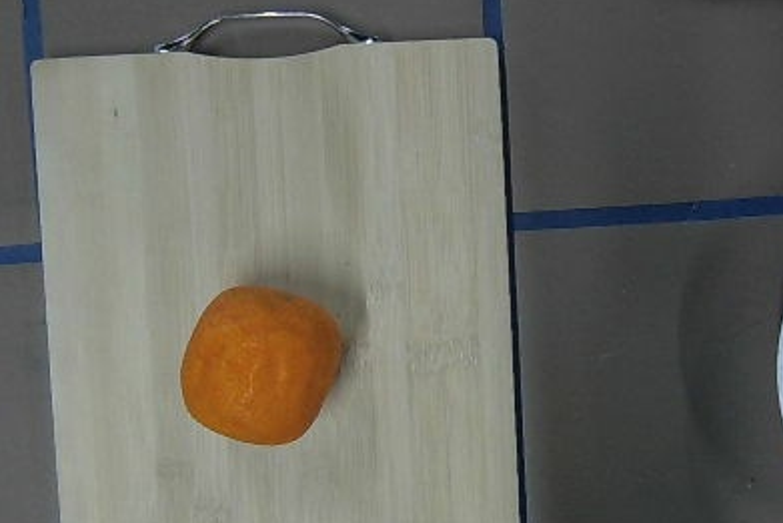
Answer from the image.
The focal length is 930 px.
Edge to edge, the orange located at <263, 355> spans 71 millimeters.
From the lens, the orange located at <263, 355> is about 437 millimeters away.
